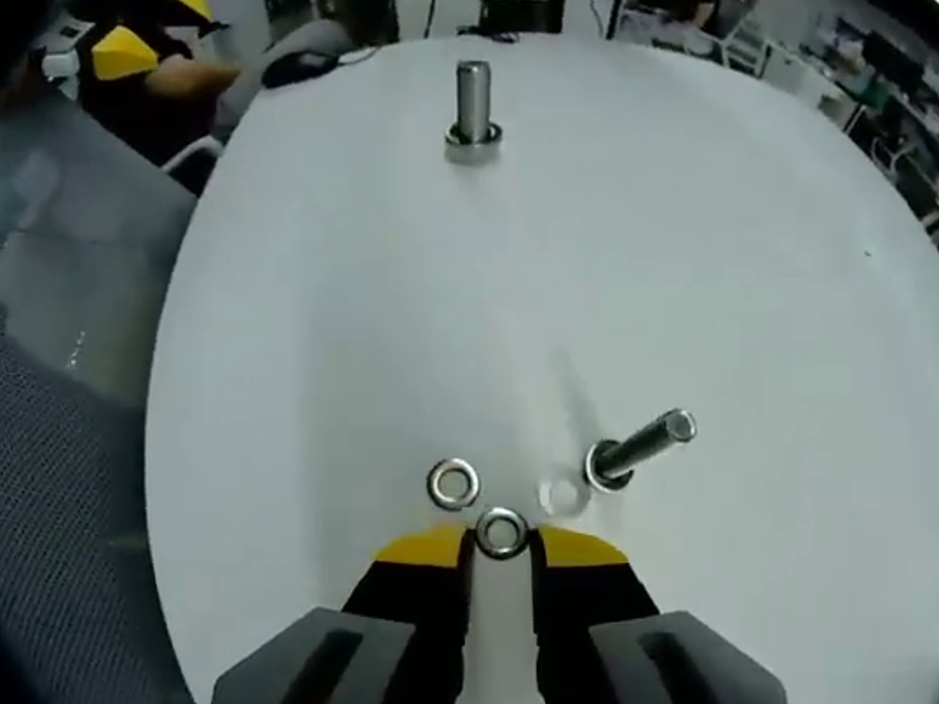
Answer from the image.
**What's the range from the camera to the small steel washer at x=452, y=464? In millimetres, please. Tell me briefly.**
Seen from the camera, the small steel washer at x=452, y=464 lies at a depth of 130mm.

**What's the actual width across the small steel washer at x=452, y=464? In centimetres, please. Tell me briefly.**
The small steel washer at x=452, y=464 is approximately 1.9cm in width.

